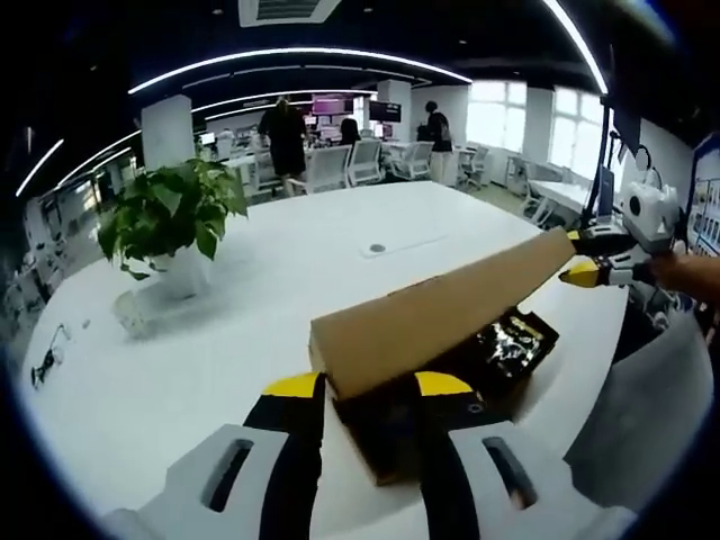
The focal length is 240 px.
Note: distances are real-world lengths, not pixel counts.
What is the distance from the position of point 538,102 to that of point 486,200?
2812mm

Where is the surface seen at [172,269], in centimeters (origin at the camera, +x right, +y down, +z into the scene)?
(-40.9, 0.4, 37.2)

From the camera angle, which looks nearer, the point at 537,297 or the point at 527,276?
the point at 527,276

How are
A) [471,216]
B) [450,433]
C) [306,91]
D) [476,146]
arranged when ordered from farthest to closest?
[306,91] > [476,146] > [471,216] > [450,433]

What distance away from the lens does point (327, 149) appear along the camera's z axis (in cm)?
186.9

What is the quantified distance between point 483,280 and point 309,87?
7138 mm

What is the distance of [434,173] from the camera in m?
3.58

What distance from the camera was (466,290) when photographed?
0.13m

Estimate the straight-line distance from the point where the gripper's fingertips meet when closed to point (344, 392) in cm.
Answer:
3.6

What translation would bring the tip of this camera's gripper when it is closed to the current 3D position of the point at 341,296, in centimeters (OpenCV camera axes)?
(-5.0, 0.5, 33.1)

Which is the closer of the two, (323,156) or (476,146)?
(323,156)

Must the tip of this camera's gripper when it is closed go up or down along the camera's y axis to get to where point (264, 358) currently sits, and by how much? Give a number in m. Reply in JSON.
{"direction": "down", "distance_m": 0.090}

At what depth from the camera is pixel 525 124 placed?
139.71 inches

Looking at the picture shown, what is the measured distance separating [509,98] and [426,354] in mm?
6056

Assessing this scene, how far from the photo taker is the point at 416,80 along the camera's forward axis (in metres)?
5.09

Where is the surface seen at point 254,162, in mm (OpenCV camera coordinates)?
(-1456, -1345, 2581)

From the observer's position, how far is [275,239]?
26.14 inches

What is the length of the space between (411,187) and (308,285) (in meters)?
0.87

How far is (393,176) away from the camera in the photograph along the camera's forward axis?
3.38 meters

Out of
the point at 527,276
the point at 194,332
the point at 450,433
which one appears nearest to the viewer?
the point at 450,433

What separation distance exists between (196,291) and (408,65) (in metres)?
6.34

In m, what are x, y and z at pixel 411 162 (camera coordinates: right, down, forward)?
(0.598, -1.479, 3.083)

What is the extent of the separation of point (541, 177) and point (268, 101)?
6797 mm

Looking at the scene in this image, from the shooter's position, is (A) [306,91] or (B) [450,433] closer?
(B) [450,433]

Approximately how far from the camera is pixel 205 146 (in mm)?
3955

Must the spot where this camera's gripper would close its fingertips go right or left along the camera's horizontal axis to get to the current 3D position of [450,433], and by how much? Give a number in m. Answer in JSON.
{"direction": "right", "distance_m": 0.027}

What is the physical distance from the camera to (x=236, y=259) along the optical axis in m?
0.57
